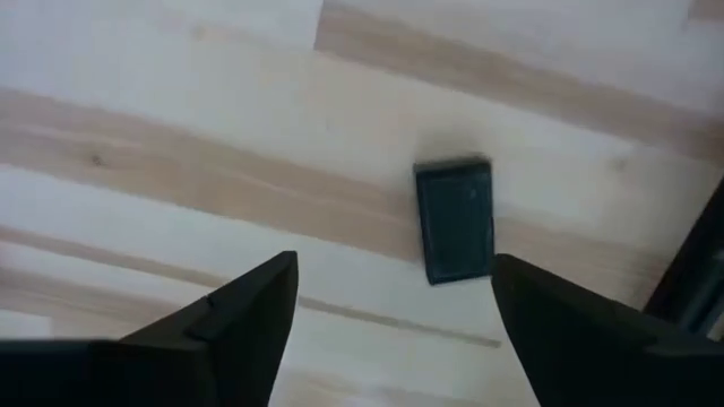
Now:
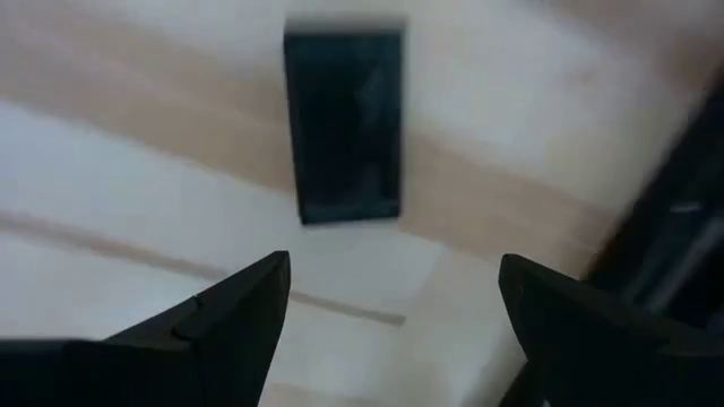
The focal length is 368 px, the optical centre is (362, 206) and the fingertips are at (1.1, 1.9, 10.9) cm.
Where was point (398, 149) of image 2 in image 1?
[492, 231]
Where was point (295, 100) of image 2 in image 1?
[427, 212]
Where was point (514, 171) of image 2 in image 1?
[579, 232]
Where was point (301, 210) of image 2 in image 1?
[428, 274]
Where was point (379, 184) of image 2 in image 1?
[481, 255]
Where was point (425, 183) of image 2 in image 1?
[512, 247]
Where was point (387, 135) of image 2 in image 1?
[486, 226]
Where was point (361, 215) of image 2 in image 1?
[469, 275]
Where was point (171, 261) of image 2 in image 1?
[342, 309]
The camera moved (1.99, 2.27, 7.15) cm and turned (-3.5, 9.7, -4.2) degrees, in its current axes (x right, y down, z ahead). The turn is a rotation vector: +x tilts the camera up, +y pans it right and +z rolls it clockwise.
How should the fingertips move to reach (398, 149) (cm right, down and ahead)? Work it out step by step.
Match in image 1: (492, 231)
Lens distortion: small
Without the rotation = (492, 231) rotated by (3.5, -9.7, 4.2) degrees = (424, 215)
Parallax in y = 215 - 149 = 66 px
Pixels from centre = 215 - 206 = 9 px
Depth = (focal length * move down - pixels from centre * move ahead) / parallax = (368 * 2.27 - 9 * 7.15) / 66 = (835.36 - 64.35) / 66 = 771.01 / 66 = 11.7 cm
Right of the camera = (x - centre x) * depth / focal length = (398 - 362) * 11.7 / 368 = 1.1 cm
Down from the camera = (y - centre y) * depth / focal length = (149 - 206) * 11.7 / 368 = -1.8 cm
From the fingertips = (right, down, depth) - fingertips = (1.1, -1.8, 11.7) - (1.1, 1.9, 10.9) = (0.0, -3.7, 0.8) cm
Between the fingers? no
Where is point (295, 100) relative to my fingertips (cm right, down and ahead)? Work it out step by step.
Match in image 1: (427, 212)
Lens distortion: small
Without the rotation = (427, 212) rotated by (3.5, -9.7, 4.2) degrees = (364, 192)
Parallax in y = 192 - 100 = 92 px
Pixels from centre = 192 - 206 = -14 px
Depth = (focal length * move down - pixels from centre * move ahead) / parallax = (368 * 2.27 - (-14) * 7.15) / 92 = (835.36 - (-100.1)) / 92 = 935.46 / 92 = 10.2 cm
Right of the camera = (x - centre x) * depth / focal length = (295 - 362) * 10.2 / 368 = -1.9 cm
Down from the camera = (y - centre y) * depth / focal length = (100 - 206) * 10.2 / 368 = -2.9 cm
From the fingertips = (right, down, depth) - fingertips = (-1.9, -2.9, 10.2) - (1.1, 1.9, 10.9) = (-3.0, -4.8, -0.7) cm
Between the fingers? no
